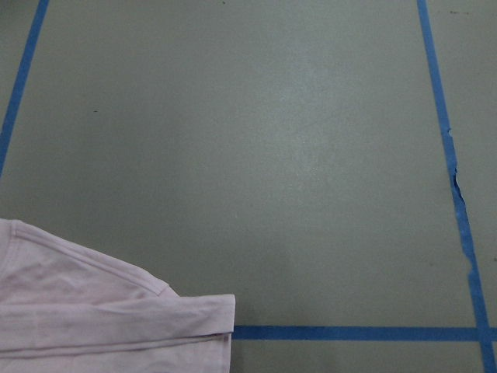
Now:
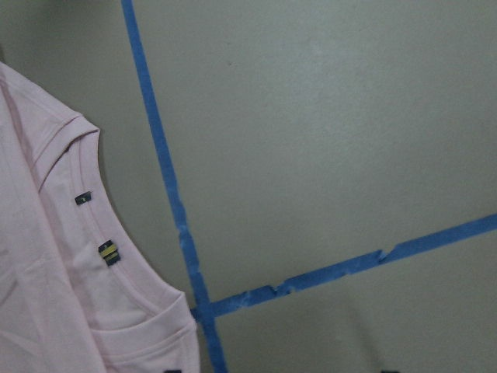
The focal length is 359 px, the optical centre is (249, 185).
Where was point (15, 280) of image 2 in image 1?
out of view
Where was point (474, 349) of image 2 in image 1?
out of view
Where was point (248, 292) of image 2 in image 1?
out of view
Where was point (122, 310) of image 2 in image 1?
out of view
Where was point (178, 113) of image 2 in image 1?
out of view
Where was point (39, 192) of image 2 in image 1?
out of view
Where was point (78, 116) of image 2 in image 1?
out of view
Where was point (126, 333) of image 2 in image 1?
out of view
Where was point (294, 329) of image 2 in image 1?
out of view
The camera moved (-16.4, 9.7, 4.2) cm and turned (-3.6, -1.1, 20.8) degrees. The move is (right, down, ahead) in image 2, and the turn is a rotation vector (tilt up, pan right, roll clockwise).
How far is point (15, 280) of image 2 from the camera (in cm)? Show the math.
Match in image 1: out of view, so can't triangulate
Depth ≈ 24.3 cm
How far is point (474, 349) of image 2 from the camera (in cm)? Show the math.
Match in image 1: out of view, so can't triangulate
Depth ≈ 20.5 cm
